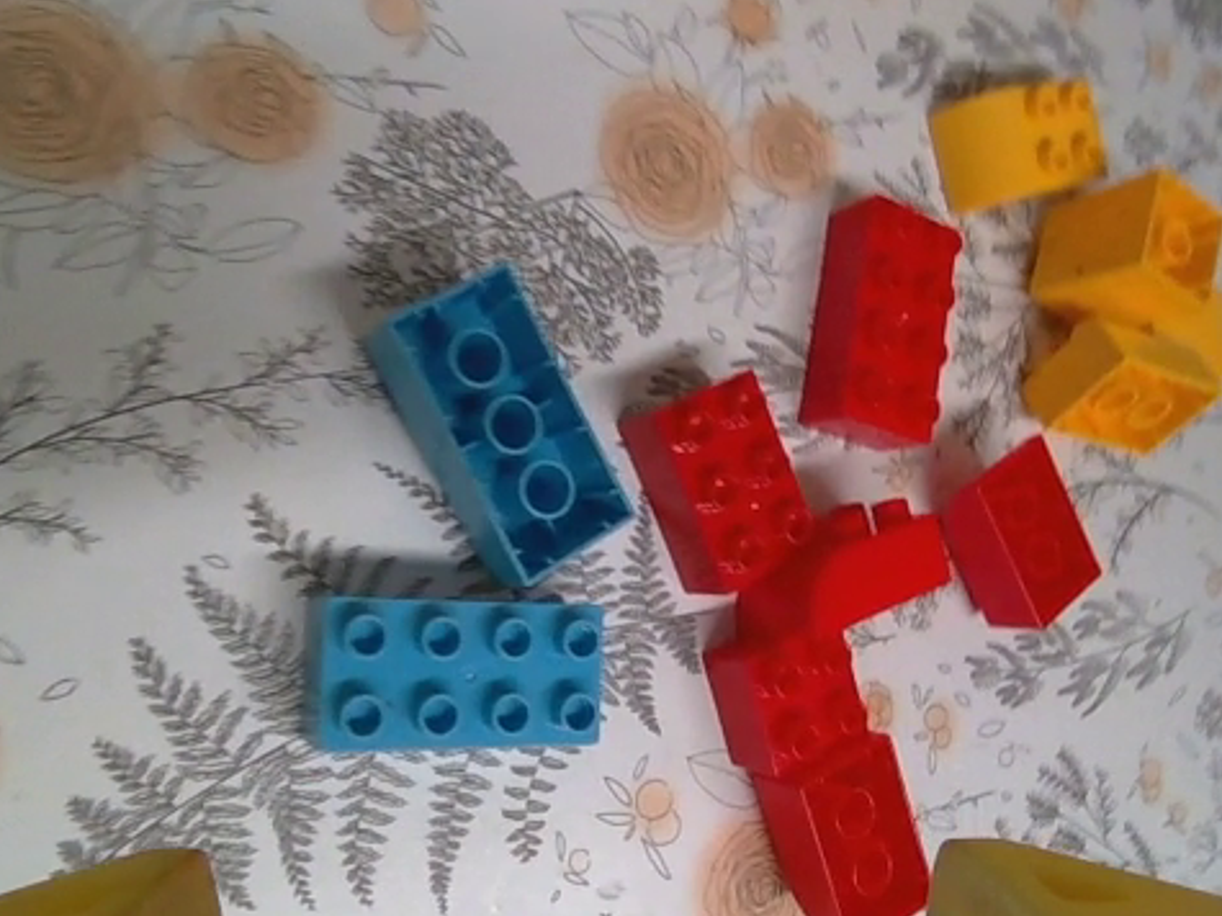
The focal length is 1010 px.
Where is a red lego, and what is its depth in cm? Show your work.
Pixel: (1020, 546)
Opposite edges: (987, 473), (1051, 622)
Size in pixels = sqrt((1051 - 987)^2 + (622 - 473)^2) = 162 px
Actual size ≈ 4.7 cm
Distance = focal length * actual size / size in pixels = 1010 * 4.7 / 162 = 29.3 cm
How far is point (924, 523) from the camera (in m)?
0.255
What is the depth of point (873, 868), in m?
0.255
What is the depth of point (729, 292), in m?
0.271
